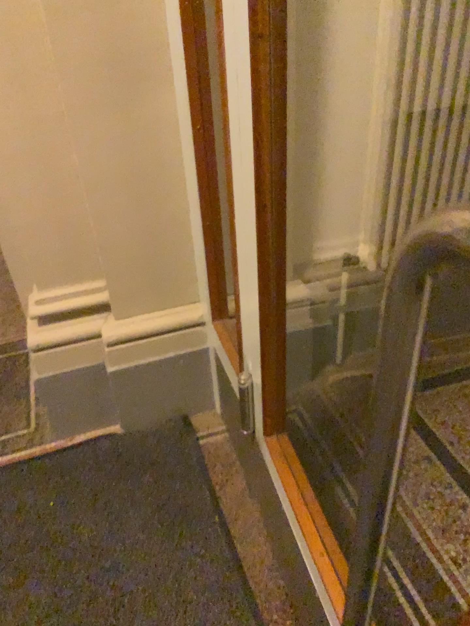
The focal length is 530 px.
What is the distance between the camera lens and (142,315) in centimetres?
161

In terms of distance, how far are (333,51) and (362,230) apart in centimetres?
58

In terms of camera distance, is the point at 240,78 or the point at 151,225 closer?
the point at 240,78

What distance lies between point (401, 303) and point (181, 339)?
702 mm

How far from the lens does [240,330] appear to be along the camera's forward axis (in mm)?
1212

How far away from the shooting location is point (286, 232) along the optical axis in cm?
158

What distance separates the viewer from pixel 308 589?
132cm

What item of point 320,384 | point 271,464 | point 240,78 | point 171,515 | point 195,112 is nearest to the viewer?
point 240,78

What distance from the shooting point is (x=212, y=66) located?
1065 mm

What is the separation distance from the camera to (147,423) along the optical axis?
177 cm

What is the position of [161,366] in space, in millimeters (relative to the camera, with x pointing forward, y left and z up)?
(1680, 231, -194)

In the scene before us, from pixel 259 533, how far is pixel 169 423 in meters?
0.50

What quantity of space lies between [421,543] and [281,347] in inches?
25.2

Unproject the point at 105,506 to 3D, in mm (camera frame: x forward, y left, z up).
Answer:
(1546, 378, -588)

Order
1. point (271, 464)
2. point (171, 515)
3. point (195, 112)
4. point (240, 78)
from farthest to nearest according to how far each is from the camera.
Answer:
point (171, 515)
point (195, 112)
point (271, 464)
point (240, 78)

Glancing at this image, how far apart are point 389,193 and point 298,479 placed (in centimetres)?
98

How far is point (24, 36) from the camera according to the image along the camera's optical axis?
1196mm

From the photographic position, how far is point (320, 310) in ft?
6.23

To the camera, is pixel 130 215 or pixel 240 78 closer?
pixel 240 78

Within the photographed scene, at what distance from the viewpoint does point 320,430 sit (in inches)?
69.9

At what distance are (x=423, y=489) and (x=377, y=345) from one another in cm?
45

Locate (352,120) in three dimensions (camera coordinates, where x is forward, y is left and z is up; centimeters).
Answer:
(162, -36, 57)

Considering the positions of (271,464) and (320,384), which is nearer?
(271,464)
